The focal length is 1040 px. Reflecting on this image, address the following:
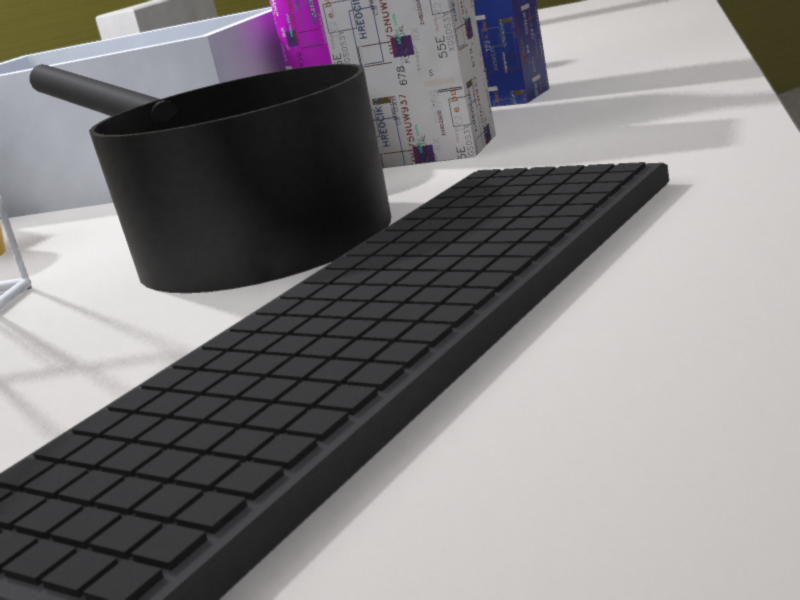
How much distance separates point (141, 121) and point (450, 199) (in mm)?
221

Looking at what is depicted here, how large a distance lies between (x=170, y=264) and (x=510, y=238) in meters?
0.20

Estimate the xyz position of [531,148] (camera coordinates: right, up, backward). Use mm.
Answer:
(96, 111, -761)

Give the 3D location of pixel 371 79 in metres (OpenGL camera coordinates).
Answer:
(-0.021, 0.164, -0.773)

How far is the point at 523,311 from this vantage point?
0.46m

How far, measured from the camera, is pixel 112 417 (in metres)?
0.41

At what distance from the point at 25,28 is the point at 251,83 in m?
2.58

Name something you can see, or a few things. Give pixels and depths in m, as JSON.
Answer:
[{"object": "pot", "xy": [236, 173], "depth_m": 0.567}]

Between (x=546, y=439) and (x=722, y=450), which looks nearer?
(x=722, y=450)

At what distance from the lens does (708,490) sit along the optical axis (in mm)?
311

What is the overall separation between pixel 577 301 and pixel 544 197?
0.13 metres

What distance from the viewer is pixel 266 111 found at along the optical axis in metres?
0.56

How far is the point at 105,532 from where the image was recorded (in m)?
0.33

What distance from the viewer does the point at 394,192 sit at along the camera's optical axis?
723 mm

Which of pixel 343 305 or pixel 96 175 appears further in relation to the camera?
pixel 96 175

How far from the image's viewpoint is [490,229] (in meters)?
0.54

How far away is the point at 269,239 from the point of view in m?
0.58

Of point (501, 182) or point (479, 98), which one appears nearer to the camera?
point (501, 182)
